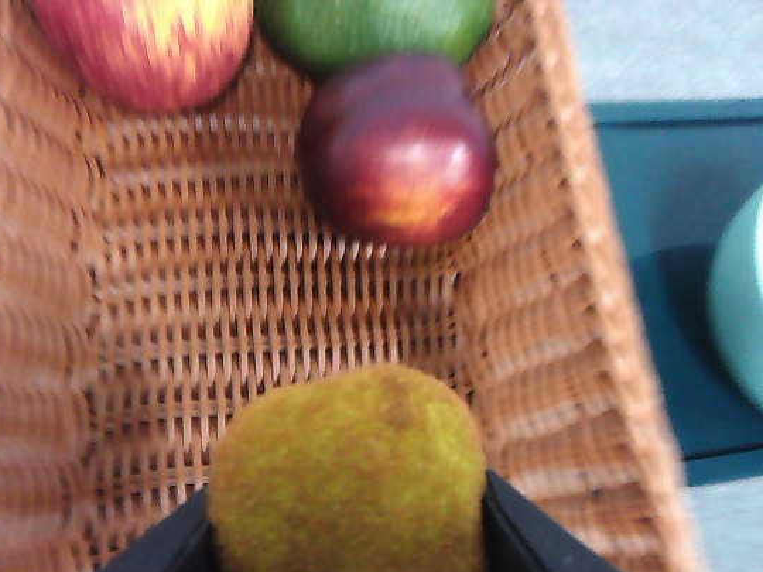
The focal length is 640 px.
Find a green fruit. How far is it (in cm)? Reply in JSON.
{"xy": [373, 24], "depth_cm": 21.3}
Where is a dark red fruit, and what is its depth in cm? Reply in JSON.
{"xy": [400, 150], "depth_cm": 19.0}
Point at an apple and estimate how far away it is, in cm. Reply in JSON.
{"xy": [147, 51], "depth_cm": 19.6}
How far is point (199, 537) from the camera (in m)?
0.097
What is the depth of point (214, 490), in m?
0.100
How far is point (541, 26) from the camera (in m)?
0.217
